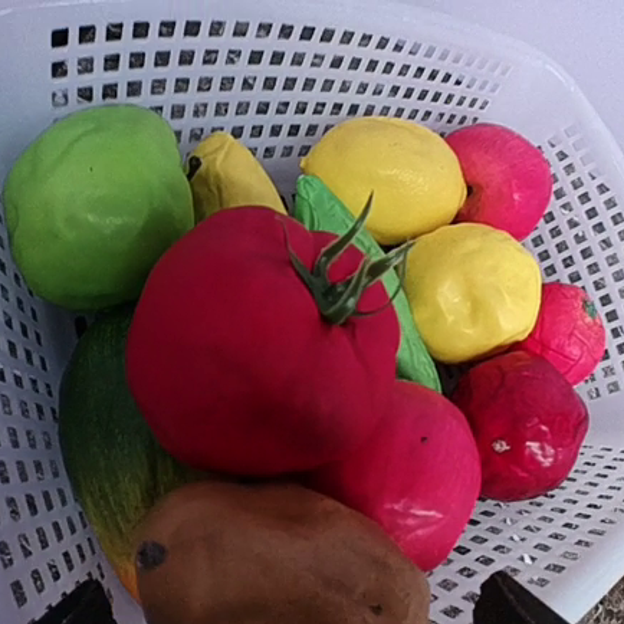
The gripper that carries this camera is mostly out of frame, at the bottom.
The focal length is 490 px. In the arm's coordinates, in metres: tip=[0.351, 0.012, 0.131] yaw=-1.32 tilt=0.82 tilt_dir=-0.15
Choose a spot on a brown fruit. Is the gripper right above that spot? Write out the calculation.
Brown fruit: pixel (276, 590)
Spot straight below the gripper: (297, 608)
Offset right in the picture: about -0.003 m
Offset up in the picture: about 0.004 m
Picture right, in the arm's axes = (cos(yaw), sin(yaw)) = (cos(-1.32), sin(-1.32)) = (0.248, -0.969)
Picture up, in the arm's axes = (-sin(yaw), cos(yaw)) = (0.969, 0.248)
Move = offset right * picture right + offset up * picture up = -0.003 * (0.248, -0.969) + 0.004 * (0.969, 0.248) = (0.003, 0.004) m
Goal = tip + move = (0.351, 0.012) + (0.003, 0.004) = (0.354, 0.016) m
Distance to move = sqrt(0.003^2 + 0.004^2) = 0.005 m
Lined up (within 0.02 m)? 0.005 < 0.02, so yes
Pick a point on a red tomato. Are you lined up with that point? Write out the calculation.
Red tomato: pixel (255, 345)
Spot straight below the gripper: (297, 608)
Offset right in the picture: about -0.008 m
Offset up in the picture: about 0.057 m
Picture right, in the arm's axes = (cos(yaw), sin(yaw)) = (cos(-1.32), sin(-1.32)) = (0.248, -0.969)
Picture up, in the arm's axes = (-sin(yaw), cos(yaw)) = (0.969, 0.248)
Move = offset right * picture right + offset up * picture up = -0.008 * (0.248, -0.969) + 0.057 * (0.969, 0.248) = (0.053, 0.022) m
Goal = tip + move = (0.351, 0.012) + (0.053, 0.022) = (0.404, 0.034) m
Distance to move = sqrt(0.053^2 + 0.022^2) = 0.057 m
Lined up (within 0.02 m)? 0.057 >= 0.02, so no
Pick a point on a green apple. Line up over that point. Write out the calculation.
Green apple: pixel (97, 202)
Spot straight below the gripper: (297, 608)
Offset right in the picture: about -0.050 m
Offset up in the picture: about 0.113 m
Picture right, in the arm's axes = (cos(yaw), sin(yaw)) = (cos(-1.32), sin(-1.32)) = (0.248, -0.969)
Picture up, in the arm's axes = (-sin(yaw), cos(yaw)) = (0.969, 0.248)
Move = offset right * picture right + offset up * picture up = -0.050 * (0.248, -0.969) + 0.113 * (0.969, 0.248) = (0.097, 0.076) m
Goal = tip + move = (0.351, 0.012) + (0.097, 0.076) = (0.448, 0.088) m
Distance to move = sqrt(0.097^2 + 0.076^2) = 0.123 m
Lined up to begin with (within 0.02 m)? 0.123 >= 0.02, so no
